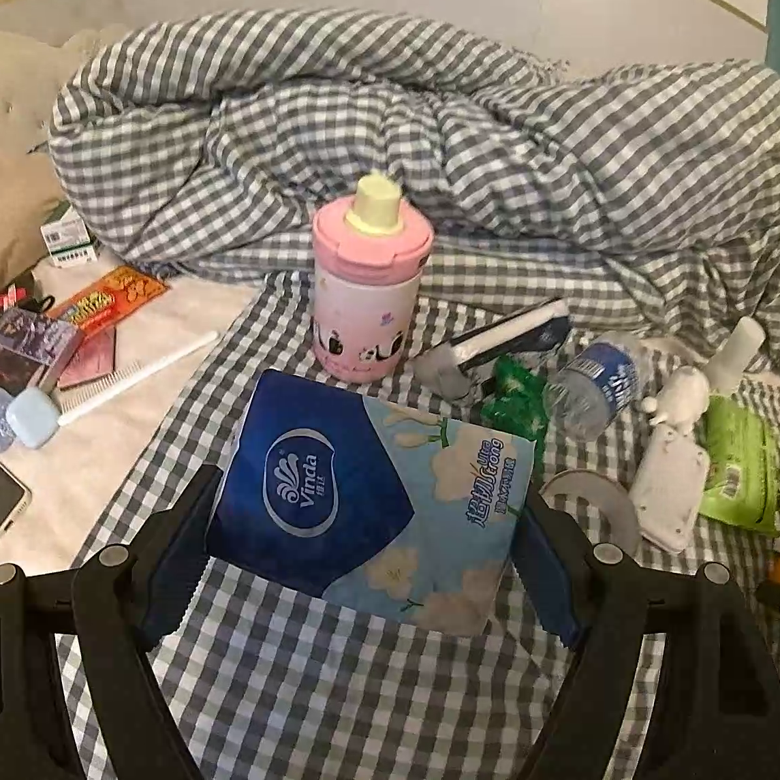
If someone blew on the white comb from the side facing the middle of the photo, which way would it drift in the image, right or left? Left.
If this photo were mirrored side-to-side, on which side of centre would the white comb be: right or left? Right.
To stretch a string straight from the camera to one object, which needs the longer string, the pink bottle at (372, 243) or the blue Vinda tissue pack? The pink bottle.
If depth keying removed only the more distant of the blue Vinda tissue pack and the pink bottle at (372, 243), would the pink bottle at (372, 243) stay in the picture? No.
